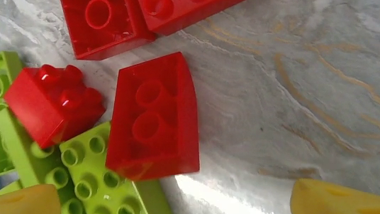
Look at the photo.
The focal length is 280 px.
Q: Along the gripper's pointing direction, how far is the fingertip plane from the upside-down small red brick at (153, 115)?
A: 27 millimetres
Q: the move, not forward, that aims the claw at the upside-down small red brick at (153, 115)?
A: 8 millimetres to the left and 16 millimetres up
